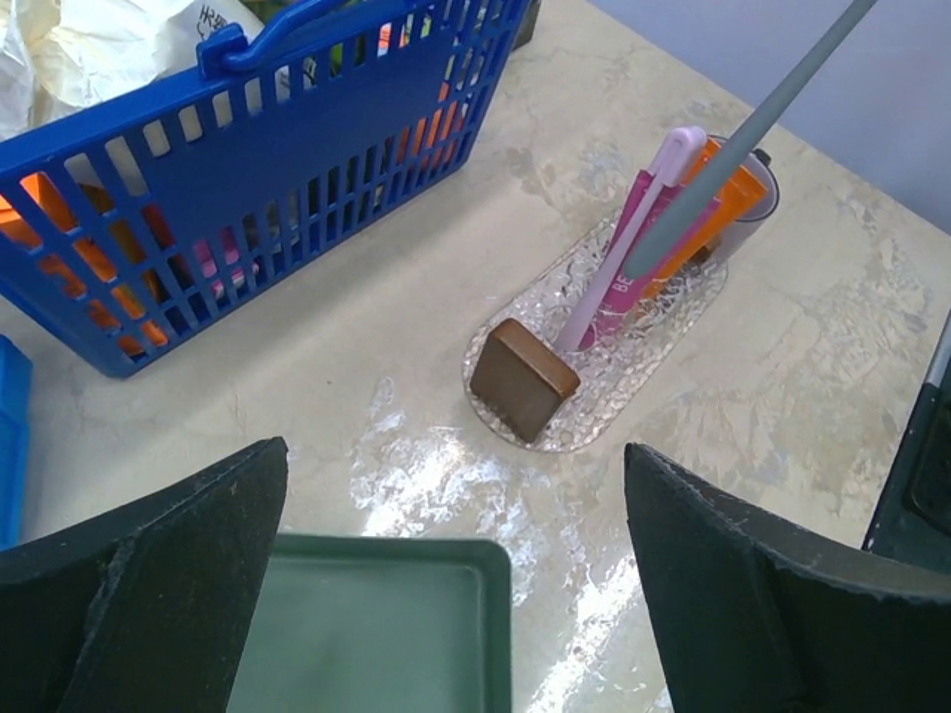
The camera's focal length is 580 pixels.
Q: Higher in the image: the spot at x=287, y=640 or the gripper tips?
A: In the image, the gripper tips appear higher than the spot at x=287, y=640.
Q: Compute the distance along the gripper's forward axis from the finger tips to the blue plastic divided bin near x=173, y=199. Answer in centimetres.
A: 16.4 centimetres or so.
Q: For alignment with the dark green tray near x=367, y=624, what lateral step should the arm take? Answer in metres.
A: That's 0.058 metres to the left.
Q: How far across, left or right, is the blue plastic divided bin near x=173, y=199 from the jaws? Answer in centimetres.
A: Best guess: 14.1 centimetres to the left.
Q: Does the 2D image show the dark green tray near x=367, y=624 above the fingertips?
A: No.
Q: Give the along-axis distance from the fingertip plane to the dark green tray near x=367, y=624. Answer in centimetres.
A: 2.6 centimetres forward.
